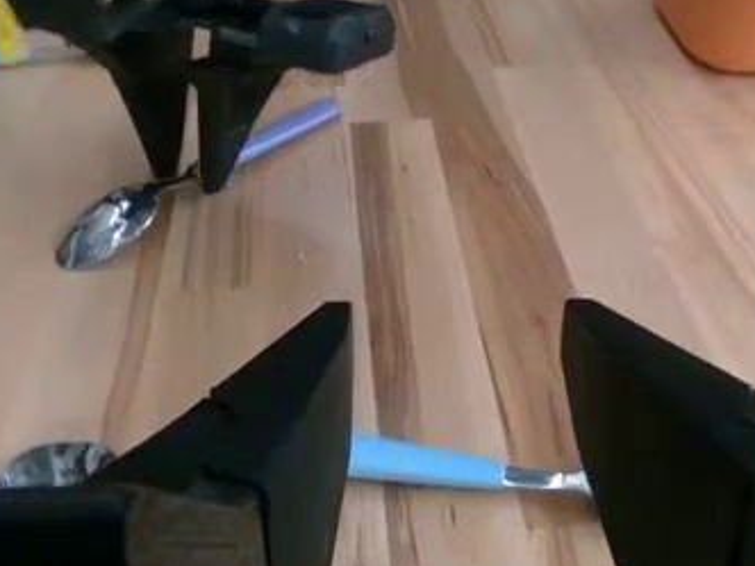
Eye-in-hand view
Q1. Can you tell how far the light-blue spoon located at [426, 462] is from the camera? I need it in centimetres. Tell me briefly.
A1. The light-blue spoon located at [426, 462] sits about 24 cm away.

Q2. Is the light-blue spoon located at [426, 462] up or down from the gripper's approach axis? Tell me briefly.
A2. The gripper should go down.

